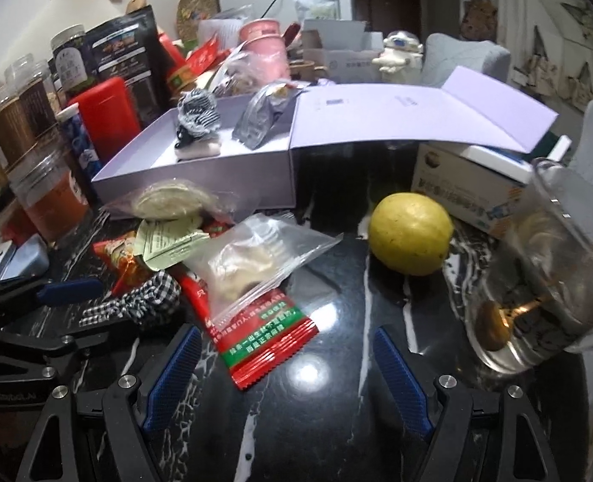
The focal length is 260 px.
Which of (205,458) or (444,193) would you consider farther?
(444,193)

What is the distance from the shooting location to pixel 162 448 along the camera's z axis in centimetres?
10.0

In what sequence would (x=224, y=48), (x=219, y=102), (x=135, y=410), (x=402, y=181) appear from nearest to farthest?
(x=135, y=410) → (x=402, y=181) → (x=219, y=102) → (x=224, y=48)

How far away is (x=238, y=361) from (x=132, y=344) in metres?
0.085

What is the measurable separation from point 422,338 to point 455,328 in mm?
26

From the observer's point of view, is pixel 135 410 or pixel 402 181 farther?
pixel 402 181

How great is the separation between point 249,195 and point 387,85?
0.872 ft

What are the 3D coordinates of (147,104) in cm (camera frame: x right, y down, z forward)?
(-25.4, -24.2, 35.5)

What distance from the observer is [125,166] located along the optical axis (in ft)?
0.897

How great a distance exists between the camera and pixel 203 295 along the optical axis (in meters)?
0.164

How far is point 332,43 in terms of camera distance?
521 mm

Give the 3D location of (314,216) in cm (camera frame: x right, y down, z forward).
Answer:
(1.6, -2.1, 22.7)

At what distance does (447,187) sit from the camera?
204mm

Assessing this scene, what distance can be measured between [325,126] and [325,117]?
0.92 inches

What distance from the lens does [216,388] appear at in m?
0.129

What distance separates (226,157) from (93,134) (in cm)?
24.3

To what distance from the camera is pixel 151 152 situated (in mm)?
329

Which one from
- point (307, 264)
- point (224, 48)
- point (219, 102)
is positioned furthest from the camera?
point (224, 48)

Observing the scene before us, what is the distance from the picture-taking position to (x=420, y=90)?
0.958ft

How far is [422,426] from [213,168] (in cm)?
21.9

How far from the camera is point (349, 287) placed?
0.174 metres

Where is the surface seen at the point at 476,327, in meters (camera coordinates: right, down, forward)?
(0.113, 0.051, 0.128)

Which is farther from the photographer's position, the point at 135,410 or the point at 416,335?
the point at 416,335
